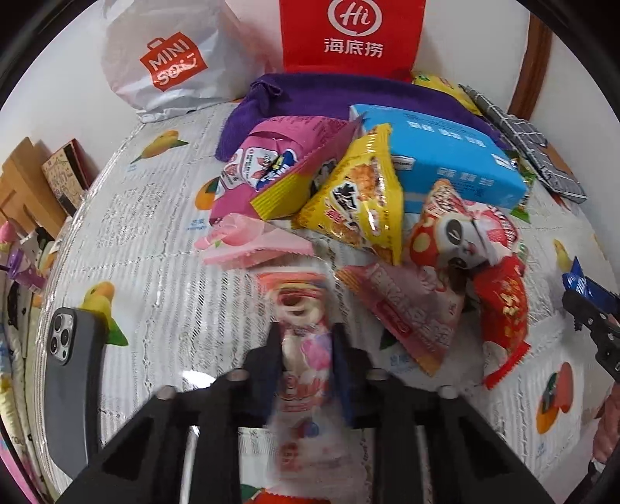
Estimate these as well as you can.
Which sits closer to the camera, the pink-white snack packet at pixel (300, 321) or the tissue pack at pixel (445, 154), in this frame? The pink-white snack packet.
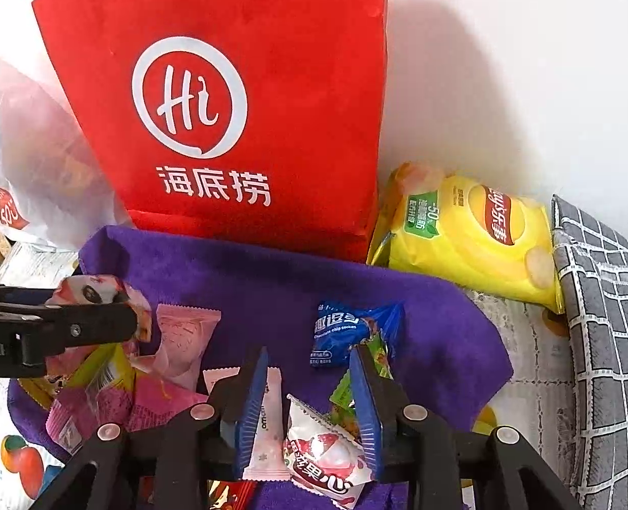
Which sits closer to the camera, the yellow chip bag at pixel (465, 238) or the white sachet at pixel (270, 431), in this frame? The white sachet.
